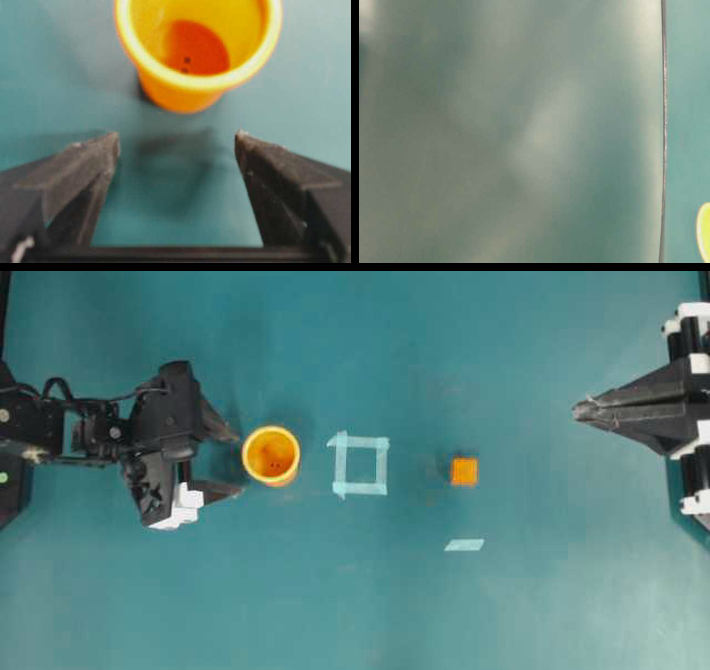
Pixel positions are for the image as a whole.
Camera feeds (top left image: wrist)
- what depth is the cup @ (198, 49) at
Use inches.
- It's roughly 7.1 inches from the lens.
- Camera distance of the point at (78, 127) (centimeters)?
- Estimated at 17.3 centimeters.
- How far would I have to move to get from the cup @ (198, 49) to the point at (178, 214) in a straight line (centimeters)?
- Just about 8.4 centimeters.
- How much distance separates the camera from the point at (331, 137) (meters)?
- About 0.179 meters from the camera.
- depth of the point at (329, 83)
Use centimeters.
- 18.4 centimeters, roughly.
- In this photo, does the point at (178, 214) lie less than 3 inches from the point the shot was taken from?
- No
